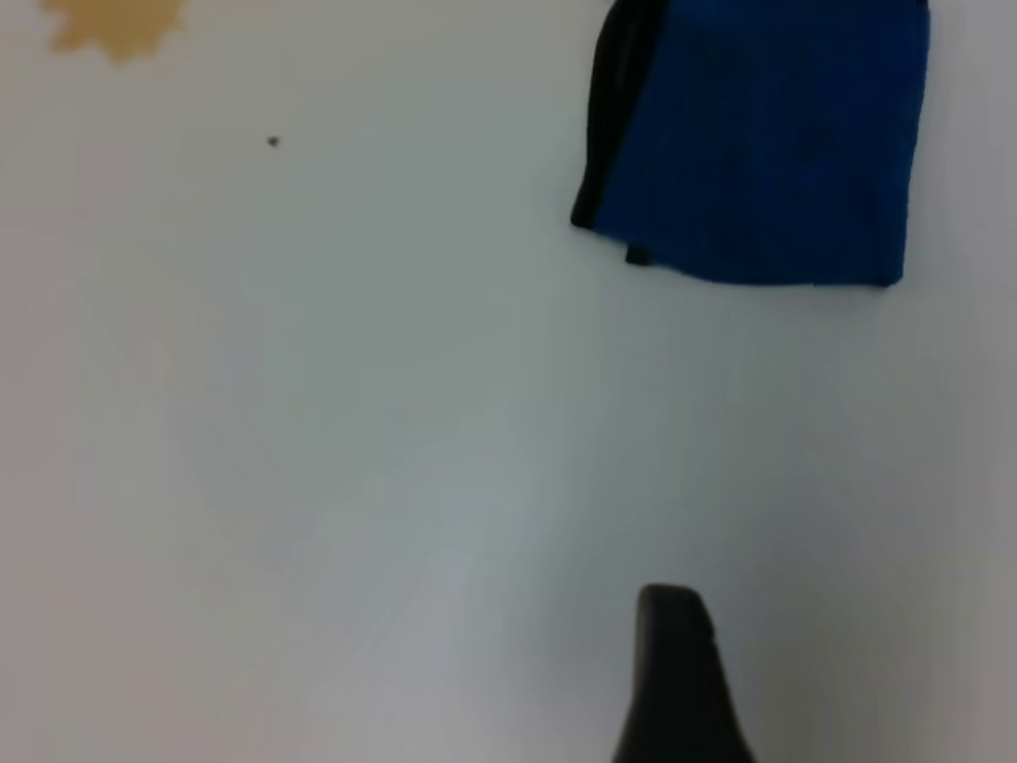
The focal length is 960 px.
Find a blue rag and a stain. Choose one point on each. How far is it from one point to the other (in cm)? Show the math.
Blue rag: at (754, 134), depth: about 34.2 cm
Stain: at (129, 30), depth: about 36.6 cm
Gap in the image plane: about 23.3 cm
Depth gap = 36.6 - 34.2 = 2.4 cm
Total distance = sqrt(gap in the image plane^2 + depth gap^2) = sqrt(23.3^2 + 2.4^2) = 23.4 cm
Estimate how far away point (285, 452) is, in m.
0.339
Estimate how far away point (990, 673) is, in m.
0.322
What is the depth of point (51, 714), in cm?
32.7
